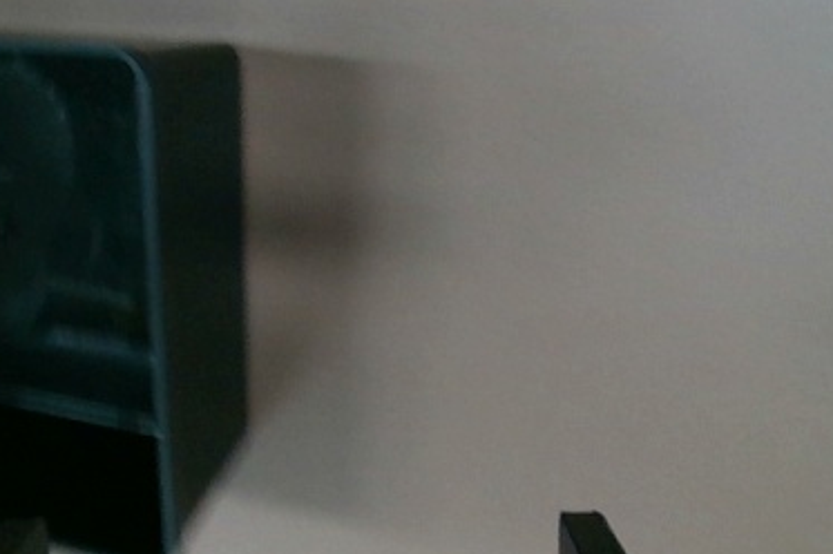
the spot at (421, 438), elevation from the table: 0.0 inches.
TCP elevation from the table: 9.9 inches.
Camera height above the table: 14.9 inches.
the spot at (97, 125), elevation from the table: 0.6 inches.
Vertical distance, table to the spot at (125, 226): 0.6 inches.
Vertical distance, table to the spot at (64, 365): 0.8 inches.
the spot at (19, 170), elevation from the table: 0.7 inches.
